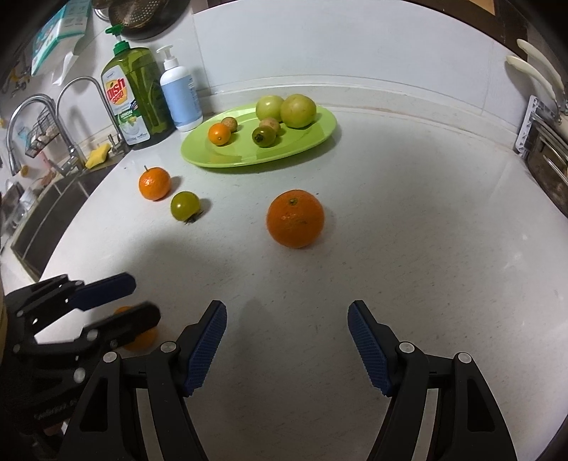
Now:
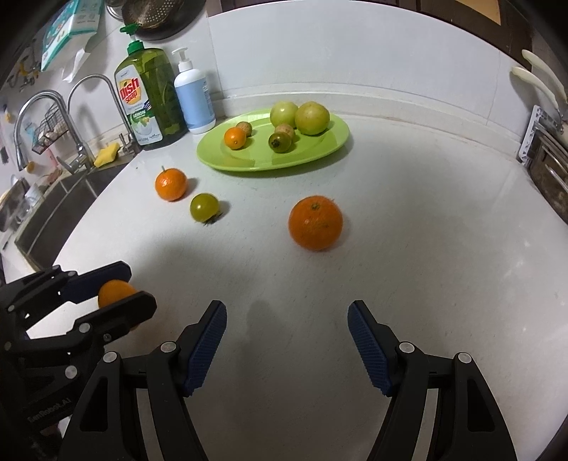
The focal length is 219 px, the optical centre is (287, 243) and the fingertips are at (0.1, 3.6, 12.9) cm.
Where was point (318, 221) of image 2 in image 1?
[295, 217]
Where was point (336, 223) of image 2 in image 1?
[315, 218]
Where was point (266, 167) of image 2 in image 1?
[249, 163]
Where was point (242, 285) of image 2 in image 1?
[222, 285]
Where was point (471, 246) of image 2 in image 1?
[465, 241]
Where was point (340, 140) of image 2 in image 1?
[327, 132]
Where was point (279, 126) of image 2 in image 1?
[264, 120]
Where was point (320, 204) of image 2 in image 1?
[298, 198]
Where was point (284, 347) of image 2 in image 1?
[279, 346]
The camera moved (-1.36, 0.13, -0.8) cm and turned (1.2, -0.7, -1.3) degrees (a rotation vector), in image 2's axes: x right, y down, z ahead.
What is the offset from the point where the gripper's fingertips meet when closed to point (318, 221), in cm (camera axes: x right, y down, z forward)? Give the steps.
In image 1: (295, 217)
Lens distortion: small
With the camera's turn undone = (295, 217) rotated by (-1.2, 0.7, 1.3) degrees = (298, 222)
Disparity in x = 298 - 318 = -20 px
Pixels from centre = 298 - 287 = 11 px
Depth = (focal length × move right - pixels from centre × move ahead) / disparity = (219 × (-1.36) - 11 × (-0.8)) / (-20) = (-297.84 - (-8.8)) / (-20) = -289.04 / (-20) = 14.5 cm
Right of the camera = (x - centre x) × depth / focal length = (318 - 287) × 14.5 / 219 = 2.1 cm
Down from the camera = (y - centre y) × depth / focal length = (221 - 243) × 14.5 / 219 = -1.5 cm
From the fingertips = (right, down, depth) - fingertips = (2.1, -1.5, 14.5) - (0.1, 3.6, 12.9) = (2.0, -5.1, 1.6) cm
Between the fingers? no
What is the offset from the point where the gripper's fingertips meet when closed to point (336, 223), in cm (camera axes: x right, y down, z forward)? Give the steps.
In image 1: (315, 218)
Lens distortion: small
With the camera's turn undone = (315, 218) rotated by (-1.2, 0.7, 1.3) degrees = (318, 223)
Disparity in x = 318 - 336 = -18 px
Pixels from centre = 318 - 287 = 31 px
Depth = (focal length × move right - pixels from centre × move ahead) / disparity = (219 × (-1.36) - 31 × (-0.8)) / (-18) = (-297.84 - (-24.8)) / (-18) = -273.04 / (-18) = 15.2 cm
Right of the camera = (x - centre x) × depth / focal length = (336 - 287) × 15.2 / 219 = 3.4 cm
Down from the camera = (y - centre y) × depth / focal length = (223 - 243) × 15.2 / 219 = -1.4 cm
From the fingertips = (right, down, depth) - fingertips = (3.4, -1.4, 15.2) - (0.1, 3.6, 12.9) = (3.3, -5.0, 2.3) cm
Between the fingers? no
